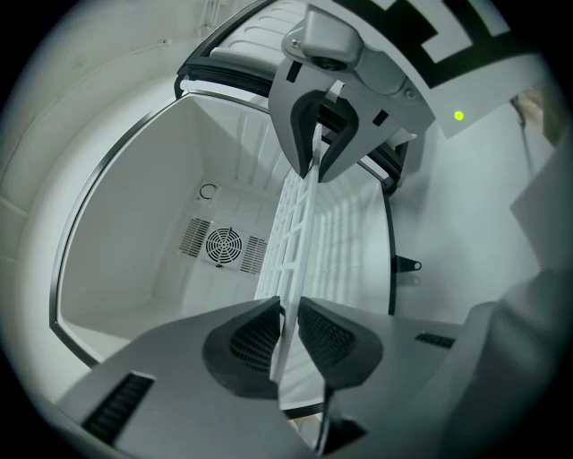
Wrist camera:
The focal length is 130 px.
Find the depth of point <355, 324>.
54 mm.
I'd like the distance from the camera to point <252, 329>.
61 mm.
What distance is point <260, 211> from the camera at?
358 mm.
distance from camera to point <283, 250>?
144 mm.
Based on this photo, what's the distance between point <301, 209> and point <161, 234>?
291 mm.
